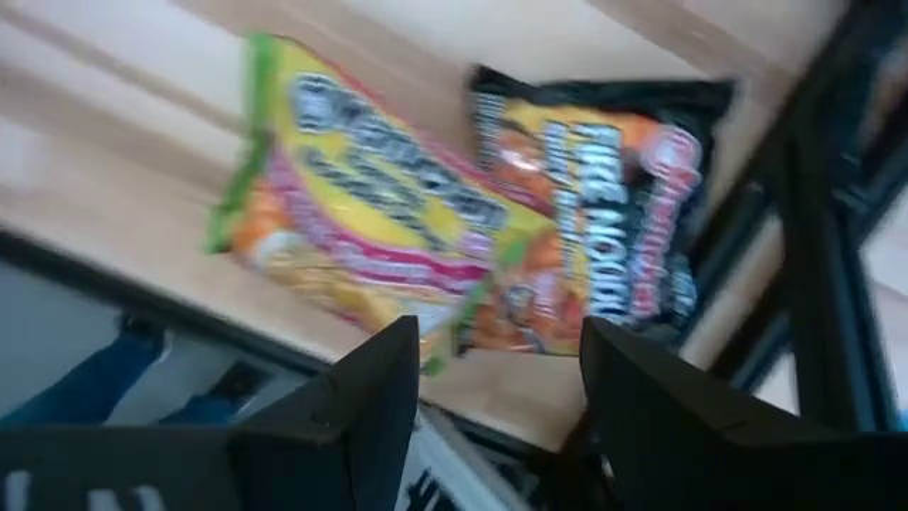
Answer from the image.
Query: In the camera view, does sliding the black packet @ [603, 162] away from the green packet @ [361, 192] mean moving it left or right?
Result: right
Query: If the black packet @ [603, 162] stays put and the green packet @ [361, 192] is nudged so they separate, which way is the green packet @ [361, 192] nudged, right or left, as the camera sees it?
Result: left
